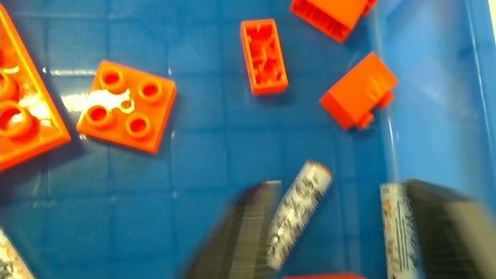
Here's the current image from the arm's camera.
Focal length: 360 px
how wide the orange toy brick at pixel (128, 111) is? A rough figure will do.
3 cm
